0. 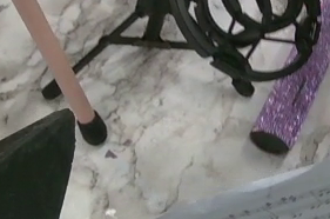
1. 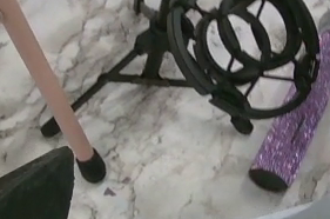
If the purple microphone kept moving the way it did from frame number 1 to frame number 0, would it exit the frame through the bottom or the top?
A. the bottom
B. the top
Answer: B.
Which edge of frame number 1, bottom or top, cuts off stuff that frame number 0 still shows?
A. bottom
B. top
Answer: A.
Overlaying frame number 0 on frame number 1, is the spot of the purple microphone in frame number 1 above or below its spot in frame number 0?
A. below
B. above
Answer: A.
